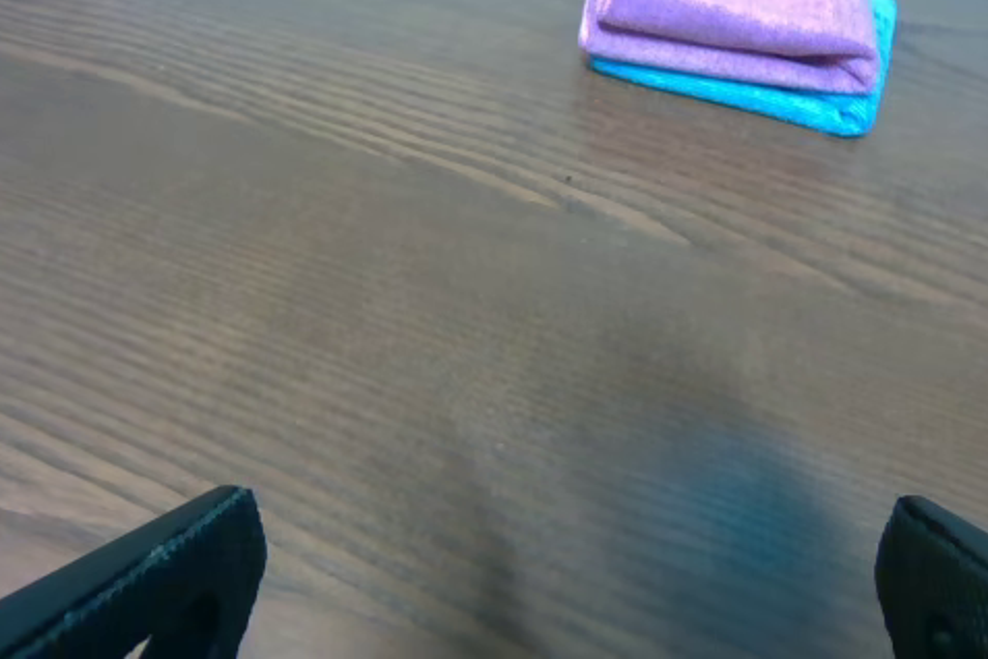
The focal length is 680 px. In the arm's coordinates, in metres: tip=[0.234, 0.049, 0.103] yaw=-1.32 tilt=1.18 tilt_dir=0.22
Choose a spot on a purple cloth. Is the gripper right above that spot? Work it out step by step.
Purple cloth: pixel (734, 5)
Where the gripper would land: below the image
Gap right in the image ≈ 0.088 m
Gap up in the image ≈ 0.290 m
Image right, in the arm's axes = (cos(yaw), sin(yaw)) = (cos(-1.32), sin(-1.32)) = (0.248, -0.969)
Image up, in the arm's axes = (-sin(yaw), cos(yaw)) = (0.969, 0.248)
Move = gap right × image right + gap up × image up = 0.088 × (0.248, -0.969) + 0.290 × (0.969, 0.248) = (0.303, -0.013) m
Goal = tip + move = (0.234, 0.049) + (0.303, -0.013) = (0.537, 0.036) m
Length of the move = √(0.303² + (-0.013)²) = 0.303 m
Lined up (within 0.02 m)? 0.303 ≥ 0.02, so no
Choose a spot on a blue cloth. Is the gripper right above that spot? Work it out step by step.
Blue cloth: pixel (835, 112)
Where the gripper would land: below the image
Gap right in the image ≈ 0.151 m
Gap up in the image ≈ 0.266 m
Image right, in the arm's axes = (cos(yaw), sin(yaw)) = (cos(-1.32), sin(-1.32)) = (0.248, -0.969)
Image up, in the arm's axes = (-sin(yaw), cos(yaw)) = (0.969, 0.248)
Move = gap right × image right + gap up × image up = 0.151 × (0.248, -0.969) + 0.266 × (0.969, 0.248) = (0.295, -0.080) m
Goal = tip + move = (0.234, 0.049) + (0.295, -0.080) = (0.529, -0.031) m
Length of the move = √(0.295² + (-0.080)²) = 0.306 m
Lined up (within 0.02 m)? 0.306 ≥ 0.02, so no
